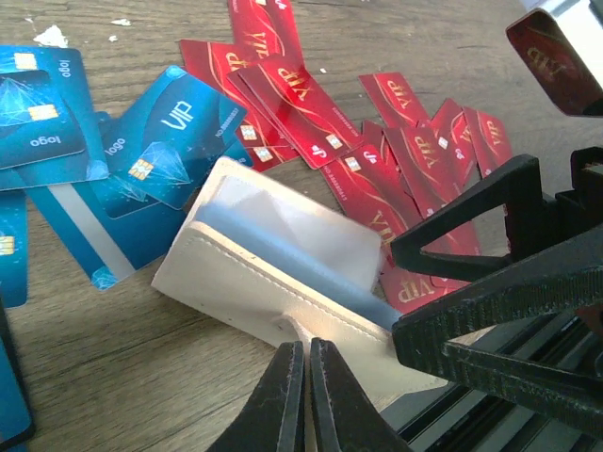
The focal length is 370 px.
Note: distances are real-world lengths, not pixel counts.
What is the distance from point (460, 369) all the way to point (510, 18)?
55.7 centimetres

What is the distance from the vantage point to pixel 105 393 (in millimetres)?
147

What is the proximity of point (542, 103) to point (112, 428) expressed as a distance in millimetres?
506

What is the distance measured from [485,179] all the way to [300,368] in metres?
0.141

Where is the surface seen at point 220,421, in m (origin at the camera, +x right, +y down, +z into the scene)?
(-0.037, 0.084, 0.160)

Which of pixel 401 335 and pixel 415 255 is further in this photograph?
pixel 415 255

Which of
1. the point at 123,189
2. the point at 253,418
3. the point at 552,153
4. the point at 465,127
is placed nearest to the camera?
the point at 253,418

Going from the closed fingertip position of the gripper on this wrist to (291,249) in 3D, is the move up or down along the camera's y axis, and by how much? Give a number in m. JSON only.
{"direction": "up", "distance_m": 0.024}

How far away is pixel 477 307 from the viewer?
0.343 feet

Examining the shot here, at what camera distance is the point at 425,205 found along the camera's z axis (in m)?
0.267

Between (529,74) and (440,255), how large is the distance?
391mm

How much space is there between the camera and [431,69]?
355mm

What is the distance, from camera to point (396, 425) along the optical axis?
19.8 centimetres

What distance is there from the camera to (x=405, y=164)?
27.7cm

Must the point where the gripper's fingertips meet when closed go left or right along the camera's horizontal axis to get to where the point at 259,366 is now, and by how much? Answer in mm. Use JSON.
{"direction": "left", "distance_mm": 23}

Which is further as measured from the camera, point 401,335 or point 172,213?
point 172,213

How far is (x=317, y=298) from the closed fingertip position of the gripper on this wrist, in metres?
0.023

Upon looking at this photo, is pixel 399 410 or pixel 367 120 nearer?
pixel 399 410

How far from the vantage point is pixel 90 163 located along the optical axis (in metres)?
0.180

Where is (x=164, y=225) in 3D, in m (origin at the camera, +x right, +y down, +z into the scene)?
(-0.071, -0.002, 0.185)

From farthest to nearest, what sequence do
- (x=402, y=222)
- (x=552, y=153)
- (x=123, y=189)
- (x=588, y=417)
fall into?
(x=552, y=153)
(x=402, y=222)
(x=123, y=189)
(x=588, y=417)

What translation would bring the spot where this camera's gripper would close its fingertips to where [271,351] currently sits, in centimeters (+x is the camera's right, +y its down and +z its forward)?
(-1.7, 2.6, 8.7)

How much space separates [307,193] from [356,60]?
15.0cm

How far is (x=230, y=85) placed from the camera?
24.1cm

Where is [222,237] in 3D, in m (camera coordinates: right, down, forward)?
(-0.024, 0.003, 0.108)

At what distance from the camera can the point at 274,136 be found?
0.782 ft

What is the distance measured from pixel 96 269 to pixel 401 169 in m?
0.208
